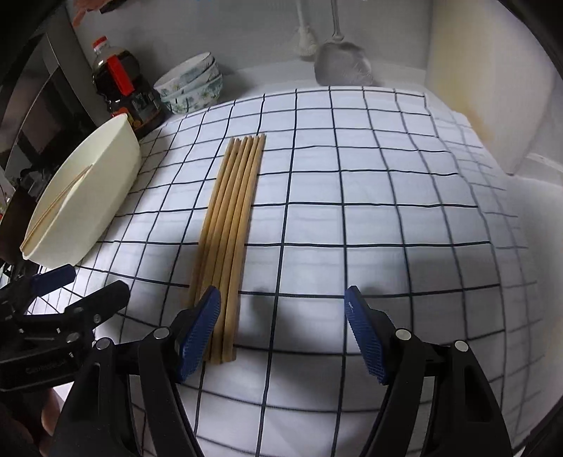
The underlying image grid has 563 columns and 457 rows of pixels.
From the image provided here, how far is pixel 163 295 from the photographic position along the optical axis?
0.518 ft

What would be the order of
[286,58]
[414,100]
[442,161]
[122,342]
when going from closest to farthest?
[122,342], [442,161], [414,100], [286,58]

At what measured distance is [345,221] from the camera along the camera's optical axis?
16.4cm

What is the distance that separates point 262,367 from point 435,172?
228 millimetres

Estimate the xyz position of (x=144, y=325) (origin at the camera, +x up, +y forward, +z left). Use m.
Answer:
(-0.073, 0.145, 0.117)

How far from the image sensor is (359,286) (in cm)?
13.8

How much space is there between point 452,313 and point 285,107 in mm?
291

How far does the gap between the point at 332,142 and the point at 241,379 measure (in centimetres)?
23.3

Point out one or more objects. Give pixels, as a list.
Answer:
- wall (493, 88)

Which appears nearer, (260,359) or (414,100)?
(260,359)

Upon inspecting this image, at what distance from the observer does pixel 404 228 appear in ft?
0.498

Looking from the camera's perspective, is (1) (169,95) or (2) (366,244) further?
(1) (169,95)

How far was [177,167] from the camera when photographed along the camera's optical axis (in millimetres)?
241

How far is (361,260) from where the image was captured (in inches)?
5.79

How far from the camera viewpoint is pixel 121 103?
256 mm

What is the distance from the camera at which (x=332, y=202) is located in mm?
175

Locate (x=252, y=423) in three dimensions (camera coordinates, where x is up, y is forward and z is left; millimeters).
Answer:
(-116, 100, 19)

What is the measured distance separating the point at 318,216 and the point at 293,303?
7.2 cm
